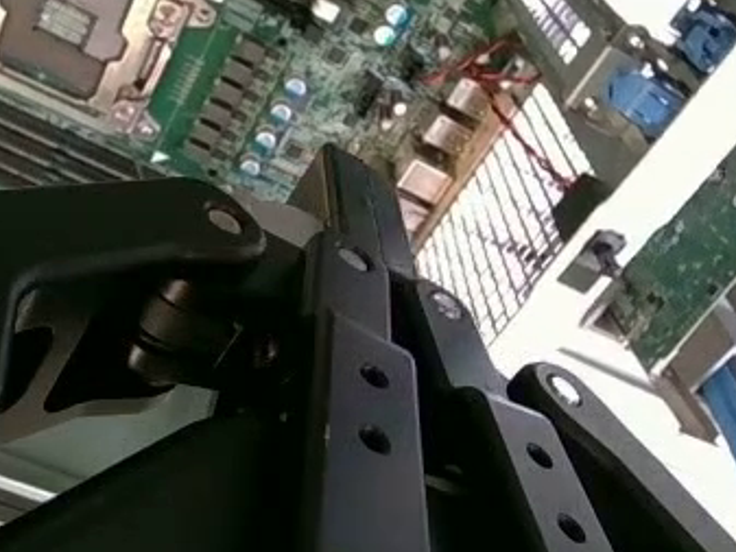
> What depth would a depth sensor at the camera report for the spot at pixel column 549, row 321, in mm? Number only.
233
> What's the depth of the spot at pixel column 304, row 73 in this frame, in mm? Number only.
344
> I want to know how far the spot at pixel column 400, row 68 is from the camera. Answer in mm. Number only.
344
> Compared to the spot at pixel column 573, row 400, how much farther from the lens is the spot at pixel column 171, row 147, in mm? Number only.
240
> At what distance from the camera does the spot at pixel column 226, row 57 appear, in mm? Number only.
338
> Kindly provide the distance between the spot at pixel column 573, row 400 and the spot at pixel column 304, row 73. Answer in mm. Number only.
252
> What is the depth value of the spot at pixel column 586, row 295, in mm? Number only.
229
